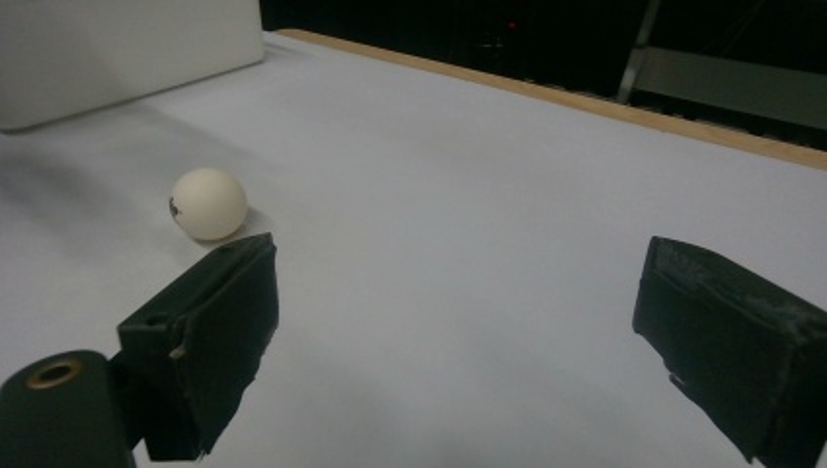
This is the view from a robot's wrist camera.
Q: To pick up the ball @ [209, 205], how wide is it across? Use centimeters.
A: About 3.9 cm.
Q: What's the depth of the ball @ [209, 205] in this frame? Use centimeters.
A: About 22.0 cm.
